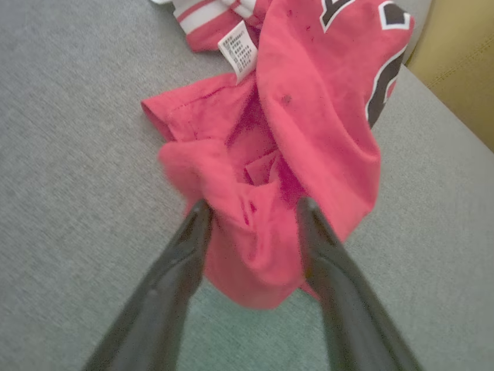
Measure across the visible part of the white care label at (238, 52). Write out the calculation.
Physical span ≈ 2.1 cm
Edges: (226, 60), (253, 43)
Span in pixels = √((253 − 226)² + (60 − 43)²) = 32 px
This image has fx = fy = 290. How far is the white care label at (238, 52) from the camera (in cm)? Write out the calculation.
Distance = focal length × physical span ÷ span in pixels = 290 × 2.1 ÷ 32 = 19.0 cm
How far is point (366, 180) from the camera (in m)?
0.15
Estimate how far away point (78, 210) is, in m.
0.15
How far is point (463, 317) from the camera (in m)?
0.22
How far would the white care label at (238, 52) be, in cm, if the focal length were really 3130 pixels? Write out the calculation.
Distance = focal length × physical span ÷ span in pixels = 3130 × 2.1 ÷ 32 = 205.4 cm
